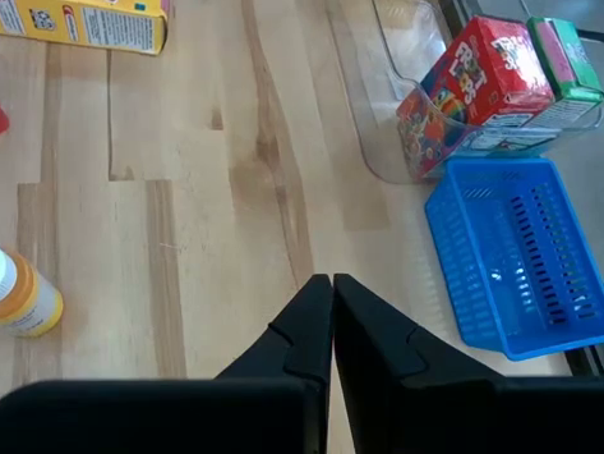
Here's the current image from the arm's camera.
Pixel 446,106 and pixel 199,17: which of them is farther from the lens? Answer: Pixel 199,17.
distance camera pixel 565,250 Answer: 34.6 centimeters.
what depth is pixel 241,338 at Answer: 28.8 centimeters.
How far off is pixel 544,63 from whoever took this picture? Answer: 29.6 centimeters.
How do pixel 79,363 and pixel 259,191 compare, which is closer to the camera? Answer: Pixel 79,363.
How far is pixel 544,63 to pixel 79,363? Answer: 37.2 centimeters.
